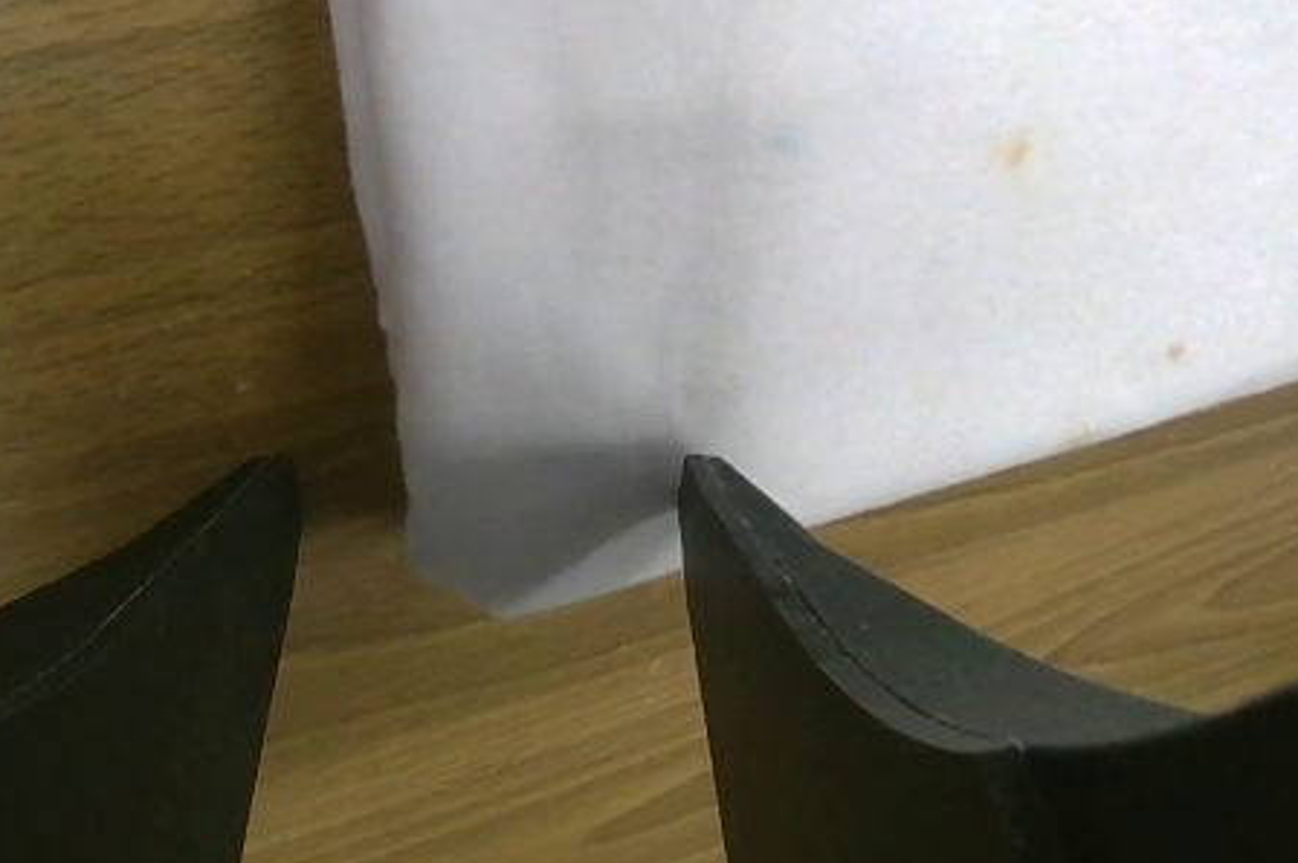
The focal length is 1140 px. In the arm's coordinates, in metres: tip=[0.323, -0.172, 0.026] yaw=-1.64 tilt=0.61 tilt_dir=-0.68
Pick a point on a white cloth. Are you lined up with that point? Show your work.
White cloth: pixel (893, 47)
Going straight down, the gripper lands at: (483, 481)
Gap right in the picture ≈ 0.055 m
Gap up in the picture ≈ 0.054 m
Picture right, in the arm's axes = (cos(yaw), sin(yaw)) = (cos(-1.64), sin(-1.64)) = (-0.069, -0.998)
Picture up, in the arm's axes = (-sin(yaw), cos(yaw)) = (0.998, -0.069)
Move = gap right · picture right + gap up · picture up = 0.055 · (-0.069, -0.998) + 0.054 · (0.998, -0.069) = (0.050, -0.059) m
Target = tip + move = (0.323, -0.172) + (0.050, -0.059) = (0.373, -0.231) m
Distance to move = √(0.050² + (-0.059)²) = 0.077 m
Lined up (within 0.02 m)? 0.077 ≥ 0.02, so no
